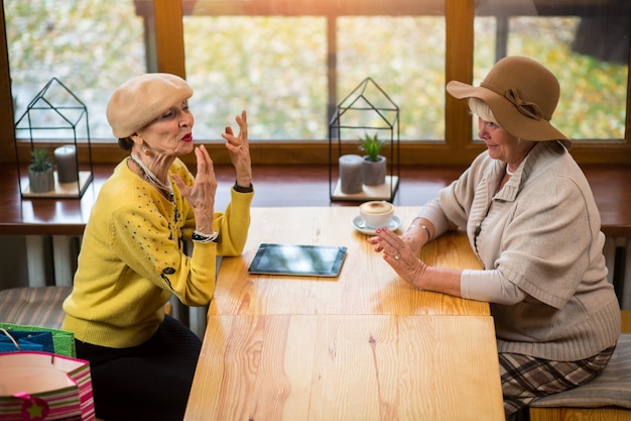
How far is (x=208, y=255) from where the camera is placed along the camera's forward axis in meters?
2.43

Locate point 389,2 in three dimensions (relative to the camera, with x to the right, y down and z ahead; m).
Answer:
(0.29, -0.80, 3.64)

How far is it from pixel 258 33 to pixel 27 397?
7.53 feet

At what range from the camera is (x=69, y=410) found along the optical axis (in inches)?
69.0

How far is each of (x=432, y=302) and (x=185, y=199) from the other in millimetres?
688

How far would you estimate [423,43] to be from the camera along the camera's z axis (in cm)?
369

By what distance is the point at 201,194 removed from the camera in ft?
7.88

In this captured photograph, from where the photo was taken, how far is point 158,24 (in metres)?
3.66

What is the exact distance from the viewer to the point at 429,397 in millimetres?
1978

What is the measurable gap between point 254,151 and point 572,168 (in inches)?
64.8

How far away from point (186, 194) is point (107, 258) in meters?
0.27

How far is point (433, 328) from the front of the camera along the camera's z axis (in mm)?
2217

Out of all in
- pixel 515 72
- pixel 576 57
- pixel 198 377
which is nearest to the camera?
pixel 198 377

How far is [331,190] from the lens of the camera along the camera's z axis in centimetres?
336

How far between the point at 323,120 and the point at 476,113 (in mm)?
1347

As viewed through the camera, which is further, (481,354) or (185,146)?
(185,146)

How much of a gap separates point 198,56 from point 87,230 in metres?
1.40

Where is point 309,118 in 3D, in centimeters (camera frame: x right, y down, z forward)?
(-2, -37, 380)

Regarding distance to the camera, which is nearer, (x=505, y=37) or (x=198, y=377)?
(x=198, y=377)

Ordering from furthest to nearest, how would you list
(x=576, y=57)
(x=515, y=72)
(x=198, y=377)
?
(x=576, y=57) > (x=515, y=72) > (x=198, y=377)

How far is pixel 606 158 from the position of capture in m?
3.70

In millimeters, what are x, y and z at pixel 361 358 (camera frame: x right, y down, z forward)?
(102, 329, 2105)
